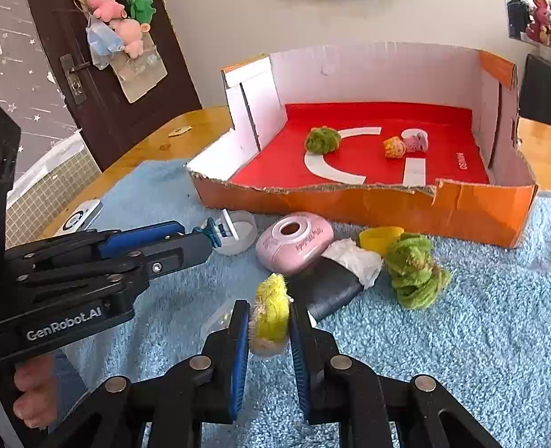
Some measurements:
* **3D distance between the spot at pixel (x=213, y=87) and the spot at pixel (x=86, y=129) (mm):** 822
* **Euclidean the spot at pixel (x=265, y=15)–the spot at pixel (x=202, y=309) (mm):** 1432
* **distance the spot at pixel (x=287, y=431) to the spot at pixel (x=459, y=207) (mm):** 156
* **the spot at pixel (x=202, y=309) z distance from camera (mm):** 179
* **nearer item, the spot at pixel (x=265, y=15) vs the spot at pixel (x=213, y=87):** spot at pixel (x=265, y=15)
* **the spot at pixel (x=287, y=431) camera depth (mm):** 107
